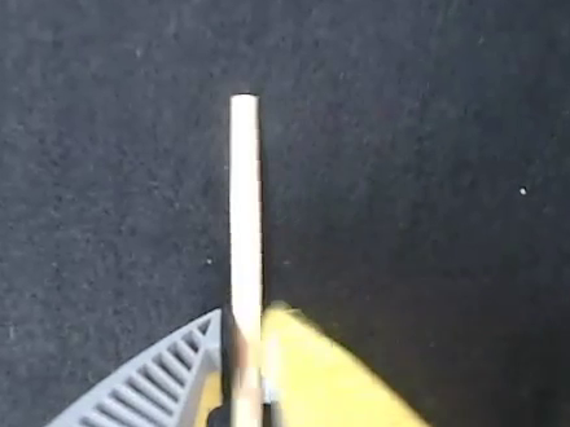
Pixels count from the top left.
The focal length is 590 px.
depth at pixel x=53, y=249: 11.7 cm
depth at pixel x=232, y=47: 11.4 cm
depth at pixel x=202, y=218: 11.8 cm
